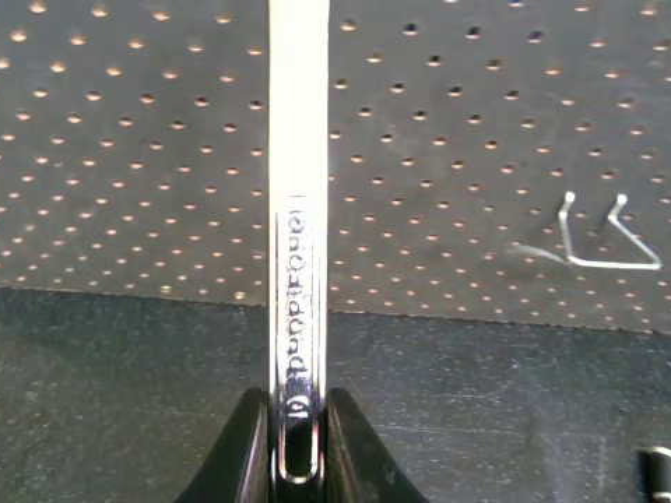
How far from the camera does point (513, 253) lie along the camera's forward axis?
28.9cm

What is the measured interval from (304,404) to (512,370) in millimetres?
271

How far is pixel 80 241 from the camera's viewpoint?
0.895ft

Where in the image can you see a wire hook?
(592, 241)

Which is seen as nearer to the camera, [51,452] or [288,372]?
[288,372]

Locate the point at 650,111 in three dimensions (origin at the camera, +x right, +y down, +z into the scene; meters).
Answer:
(0.143, -0.064, 0.223)

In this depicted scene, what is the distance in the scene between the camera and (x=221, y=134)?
0.731 feet

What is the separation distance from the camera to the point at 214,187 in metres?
0.249

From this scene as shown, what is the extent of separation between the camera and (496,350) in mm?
327

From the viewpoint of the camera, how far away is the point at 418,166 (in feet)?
0.791

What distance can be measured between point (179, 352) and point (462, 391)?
18.9 cm

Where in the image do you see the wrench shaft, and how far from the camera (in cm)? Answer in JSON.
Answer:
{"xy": [299, 253], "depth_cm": 8.5}

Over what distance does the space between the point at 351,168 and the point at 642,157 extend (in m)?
0.144

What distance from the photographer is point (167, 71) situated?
19.9 centimetres

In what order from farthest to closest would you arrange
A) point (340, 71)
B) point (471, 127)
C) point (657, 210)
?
point (657, 210) → point (471, 127) → point (340, 71)

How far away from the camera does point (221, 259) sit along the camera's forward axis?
0.287 m

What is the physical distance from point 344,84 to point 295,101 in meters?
0.134

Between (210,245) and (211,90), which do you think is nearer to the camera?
(211,90)

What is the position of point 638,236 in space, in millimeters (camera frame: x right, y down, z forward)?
(175, -9, 282)
